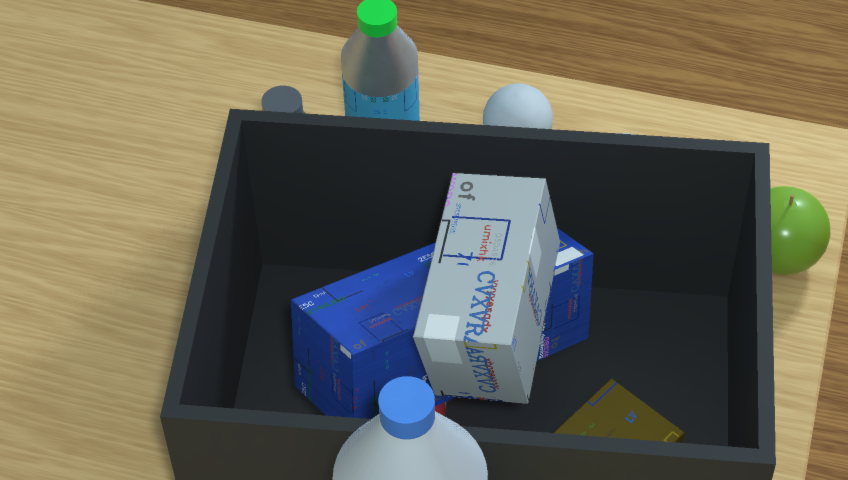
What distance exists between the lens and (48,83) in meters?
1.545

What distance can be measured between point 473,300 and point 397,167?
192 mm

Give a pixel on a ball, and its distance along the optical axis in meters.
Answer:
(518, 108), 1.445 meters

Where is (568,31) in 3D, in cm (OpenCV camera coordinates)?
(19.9, -28.7, 250.2)

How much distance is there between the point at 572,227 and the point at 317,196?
190 mm

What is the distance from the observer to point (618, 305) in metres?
1.386

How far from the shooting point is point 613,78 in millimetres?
2446

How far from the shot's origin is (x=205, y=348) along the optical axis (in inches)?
47.71

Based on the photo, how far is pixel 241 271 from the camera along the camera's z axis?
52.26 inches

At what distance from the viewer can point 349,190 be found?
4.382 ft

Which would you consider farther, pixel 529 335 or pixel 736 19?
pixel 736 19

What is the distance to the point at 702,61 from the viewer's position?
2462mm

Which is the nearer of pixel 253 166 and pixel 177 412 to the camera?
pixel 177 412

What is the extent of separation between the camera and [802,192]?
138.0 centimetres

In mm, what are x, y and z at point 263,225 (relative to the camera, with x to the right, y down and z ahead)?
(-122, -11, 1379)

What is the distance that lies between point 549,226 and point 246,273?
257mm

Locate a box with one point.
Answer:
(488,288)

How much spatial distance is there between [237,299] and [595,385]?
0.270 meters
